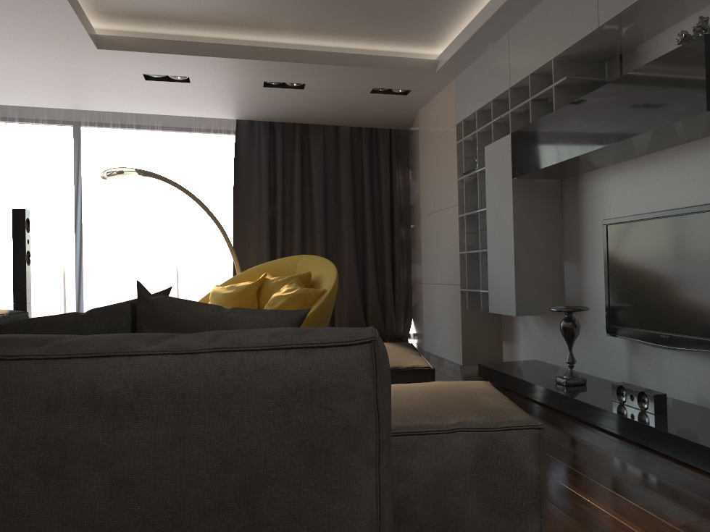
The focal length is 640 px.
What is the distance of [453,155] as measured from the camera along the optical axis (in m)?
5.57

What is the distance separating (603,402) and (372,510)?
218 centimetres

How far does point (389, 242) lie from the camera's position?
753cm

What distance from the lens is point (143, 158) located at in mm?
7202

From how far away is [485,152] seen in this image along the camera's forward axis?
482 cm

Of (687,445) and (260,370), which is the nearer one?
(260,370)

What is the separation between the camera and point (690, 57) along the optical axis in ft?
8.38

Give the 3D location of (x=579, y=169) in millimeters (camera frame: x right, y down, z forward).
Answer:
(1433, -620, 3935)

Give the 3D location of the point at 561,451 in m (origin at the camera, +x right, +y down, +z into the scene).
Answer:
(0.93, 0.84, 2.80)

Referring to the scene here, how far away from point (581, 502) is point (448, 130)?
4.05 metres

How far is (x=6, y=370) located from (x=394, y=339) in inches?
256

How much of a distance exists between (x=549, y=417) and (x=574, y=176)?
67.4 inches

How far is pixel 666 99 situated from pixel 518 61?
1658mm

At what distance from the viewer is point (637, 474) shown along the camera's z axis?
95.6 inches

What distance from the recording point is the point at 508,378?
13.9ft

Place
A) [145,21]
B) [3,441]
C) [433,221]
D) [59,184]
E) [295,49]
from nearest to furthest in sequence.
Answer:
[3,441] < [145,21] < [295,49] < [433,221] < [59,184]

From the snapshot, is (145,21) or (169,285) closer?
(145,21)

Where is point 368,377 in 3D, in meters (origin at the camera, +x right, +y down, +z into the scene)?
(0.03, 0.26, 1.49)

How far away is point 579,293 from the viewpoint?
4.20m

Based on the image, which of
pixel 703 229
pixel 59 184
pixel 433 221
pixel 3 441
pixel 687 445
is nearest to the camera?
pixel 3 441

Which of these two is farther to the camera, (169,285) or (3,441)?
(169,285)

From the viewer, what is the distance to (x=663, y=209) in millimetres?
3317

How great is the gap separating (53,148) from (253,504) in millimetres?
6491
